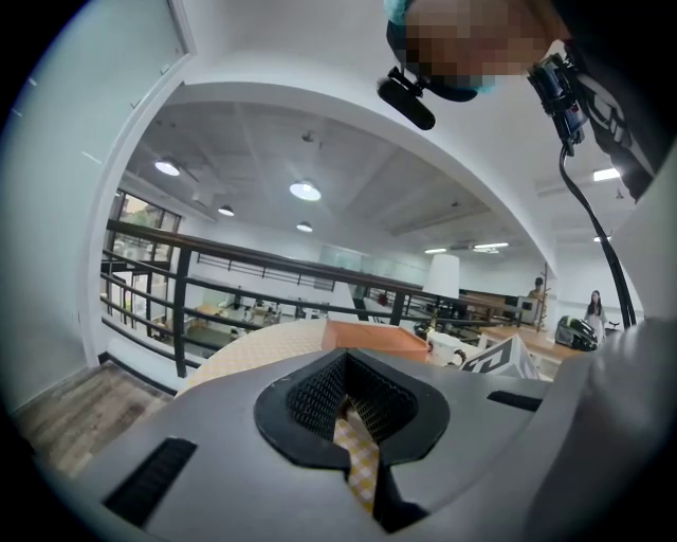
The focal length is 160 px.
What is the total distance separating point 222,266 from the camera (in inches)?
187.88

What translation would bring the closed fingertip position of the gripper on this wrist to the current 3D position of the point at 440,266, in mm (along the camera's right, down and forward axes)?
(382, -72, 465)

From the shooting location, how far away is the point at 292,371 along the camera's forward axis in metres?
0.075

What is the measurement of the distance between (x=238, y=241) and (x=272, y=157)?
3032mm

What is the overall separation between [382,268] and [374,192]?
3128mm

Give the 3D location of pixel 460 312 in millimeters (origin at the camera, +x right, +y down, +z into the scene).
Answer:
(2487, 882, 2850)

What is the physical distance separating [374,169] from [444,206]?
212.9cm

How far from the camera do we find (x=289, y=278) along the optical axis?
5560 millimetres

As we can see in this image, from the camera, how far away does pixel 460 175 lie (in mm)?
1145

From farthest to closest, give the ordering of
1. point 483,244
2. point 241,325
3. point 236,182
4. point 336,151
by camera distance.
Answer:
point 483,244
point 236,182
point 336,151
point 241,325

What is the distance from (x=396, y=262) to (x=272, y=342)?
623.9cm

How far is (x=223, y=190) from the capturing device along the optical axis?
3485 mm

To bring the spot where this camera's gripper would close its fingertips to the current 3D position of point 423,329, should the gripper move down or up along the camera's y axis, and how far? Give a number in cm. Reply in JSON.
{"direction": "down", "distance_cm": 20.2}

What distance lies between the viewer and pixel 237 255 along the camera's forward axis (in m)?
0.698

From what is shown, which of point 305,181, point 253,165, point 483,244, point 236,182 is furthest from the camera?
point 483,244

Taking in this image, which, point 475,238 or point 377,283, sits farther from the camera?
point 475,238

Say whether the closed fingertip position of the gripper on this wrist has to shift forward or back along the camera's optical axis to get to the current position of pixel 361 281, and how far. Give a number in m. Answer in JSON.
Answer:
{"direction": "forward", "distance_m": 0.755}

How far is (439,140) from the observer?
96.1cm

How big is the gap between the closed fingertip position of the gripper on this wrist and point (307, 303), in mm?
742

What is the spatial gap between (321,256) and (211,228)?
3.974 meters

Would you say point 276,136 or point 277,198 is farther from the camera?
point 277,198

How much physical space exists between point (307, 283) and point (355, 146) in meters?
4.485

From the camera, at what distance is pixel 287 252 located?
17.463ft

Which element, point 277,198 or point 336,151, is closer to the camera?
point 336,151

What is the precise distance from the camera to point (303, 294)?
5648mm

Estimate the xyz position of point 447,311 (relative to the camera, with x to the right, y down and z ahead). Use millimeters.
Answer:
(2313, 896, 3069)

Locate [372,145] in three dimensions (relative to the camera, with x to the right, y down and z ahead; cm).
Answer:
(55.8, -229.2, 244.7)
